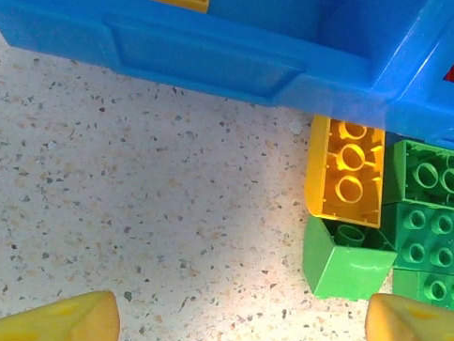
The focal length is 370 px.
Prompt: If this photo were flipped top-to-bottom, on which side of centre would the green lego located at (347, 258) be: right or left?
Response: Right.

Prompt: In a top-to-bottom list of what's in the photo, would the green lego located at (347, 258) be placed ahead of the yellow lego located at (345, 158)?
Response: No.

